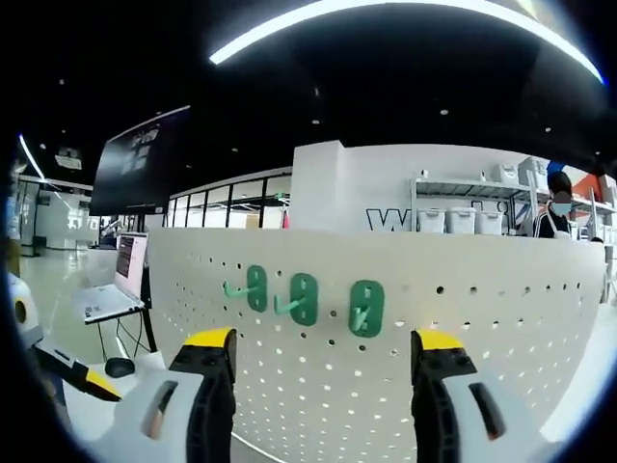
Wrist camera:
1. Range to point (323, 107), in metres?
2.203 metres from the camera.
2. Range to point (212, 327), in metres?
0.215 metres from the camera.
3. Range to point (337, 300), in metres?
0.150 metres from the camera.
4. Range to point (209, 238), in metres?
0.218 metres from the camera.
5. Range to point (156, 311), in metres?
0.310 metres from the camera.
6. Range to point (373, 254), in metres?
0.140 metres from the camera.
